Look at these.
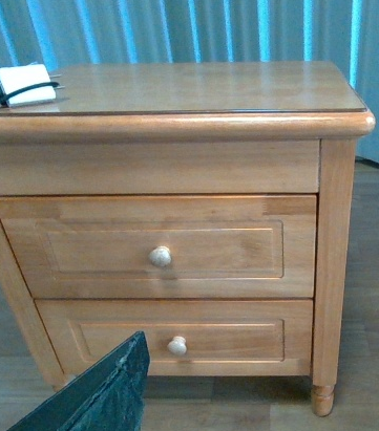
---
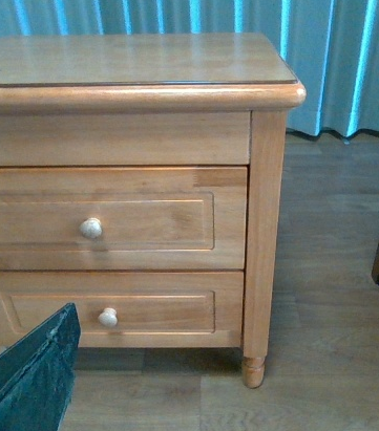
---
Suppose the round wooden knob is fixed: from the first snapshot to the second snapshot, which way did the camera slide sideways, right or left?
right
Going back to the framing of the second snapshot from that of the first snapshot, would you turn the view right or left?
right
